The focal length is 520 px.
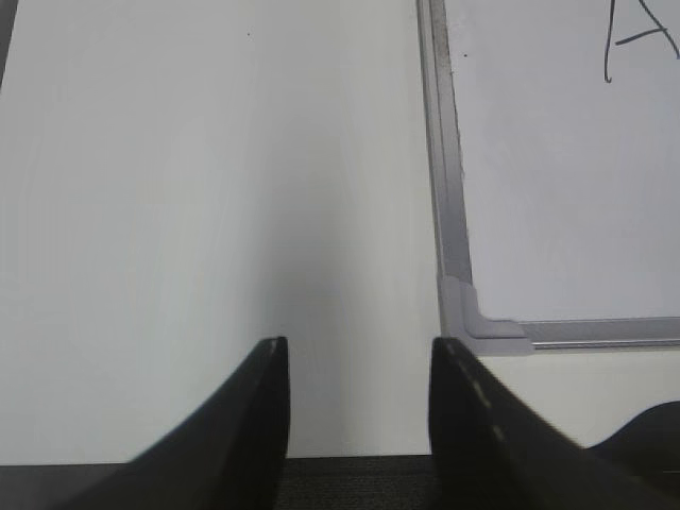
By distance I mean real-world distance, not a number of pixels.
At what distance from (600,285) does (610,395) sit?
0.204 feet

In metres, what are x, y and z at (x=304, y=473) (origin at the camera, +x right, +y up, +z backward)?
(-0.020, -0.131, -0.292)

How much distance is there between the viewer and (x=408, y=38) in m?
0.374

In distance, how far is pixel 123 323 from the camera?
0.328 meters

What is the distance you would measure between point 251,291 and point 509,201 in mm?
172

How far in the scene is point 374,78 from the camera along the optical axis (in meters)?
0.367

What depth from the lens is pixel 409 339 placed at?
310 mm

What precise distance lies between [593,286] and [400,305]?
0.373 feet

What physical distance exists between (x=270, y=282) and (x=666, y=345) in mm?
232

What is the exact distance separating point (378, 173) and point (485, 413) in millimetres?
270

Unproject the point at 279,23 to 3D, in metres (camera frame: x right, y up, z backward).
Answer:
(-0.044, 0.158, -0.388)

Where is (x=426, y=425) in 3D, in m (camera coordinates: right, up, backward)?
(0.049, -0.106, -0.295)

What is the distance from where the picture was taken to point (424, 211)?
33.4 centimetres

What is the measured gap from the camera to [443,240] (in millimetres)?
326

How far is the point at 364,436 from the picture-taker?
0.971 ft

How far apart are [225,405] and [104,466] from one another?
26.7 centimetres

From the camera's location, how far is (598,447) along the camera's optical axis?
285mm

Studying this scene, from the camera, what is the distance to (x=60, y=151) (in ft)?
1.216
